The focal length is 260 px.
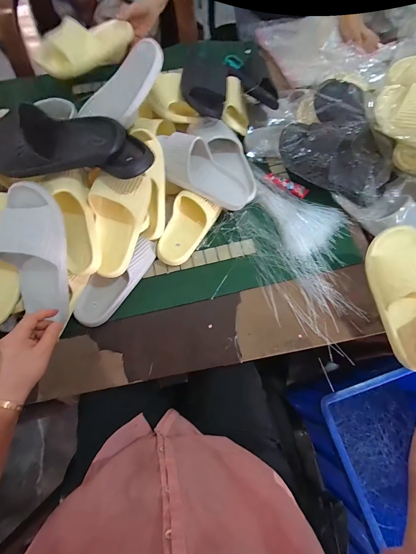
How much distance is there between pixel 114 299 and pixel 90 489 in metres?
0.33

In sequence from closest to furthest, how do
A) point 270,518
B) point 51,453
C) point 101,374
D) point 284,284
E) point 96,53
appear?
1. point 270,518
2. point 101,374
3. point 284,284
4. point 96,53
5. point 51,453

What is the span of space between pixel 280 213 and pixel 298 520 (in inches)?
22.01

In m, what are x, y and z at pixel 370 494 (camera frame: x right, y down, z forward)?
(0.535, 0.717, 0.859)

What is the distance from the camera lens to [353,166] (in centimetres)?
57.6

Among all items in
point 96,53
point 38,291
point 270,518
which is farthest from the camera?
point 96,53

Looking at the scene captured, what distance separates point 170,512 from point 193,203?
54.5 cm

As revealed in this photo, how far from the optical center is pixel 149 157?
47.1cm

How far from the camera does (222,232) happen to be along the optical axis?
627mm

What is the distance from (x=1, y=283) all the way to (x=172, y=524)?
0.50 metres

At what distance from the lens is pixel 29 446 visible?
3.078 ft

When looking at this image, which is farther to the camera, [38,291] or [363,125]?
[363,125]

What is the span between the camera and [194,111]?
67.2cm

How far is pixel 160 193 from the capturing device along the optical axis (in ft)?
1.91

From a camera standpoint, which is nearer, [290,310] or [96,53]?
[290,310]

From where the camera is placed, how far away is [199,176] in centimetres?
60.9

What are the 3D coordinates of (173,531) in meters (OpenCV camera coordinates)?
(-0.037, 0.275, 0.280)

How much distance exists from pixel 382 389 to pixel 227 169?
1.01 m

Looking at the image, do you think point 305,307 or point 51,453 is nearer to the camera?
point 305,307

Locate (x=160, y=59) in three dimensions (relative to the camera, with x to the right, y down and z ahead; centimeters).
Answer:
(-10.6, -48.9, 58.5)

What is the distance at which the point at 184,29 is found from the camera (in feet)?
3.02

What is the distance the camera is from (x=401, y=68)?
1.887 ft

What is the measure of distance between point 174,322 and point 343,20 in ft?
4.04
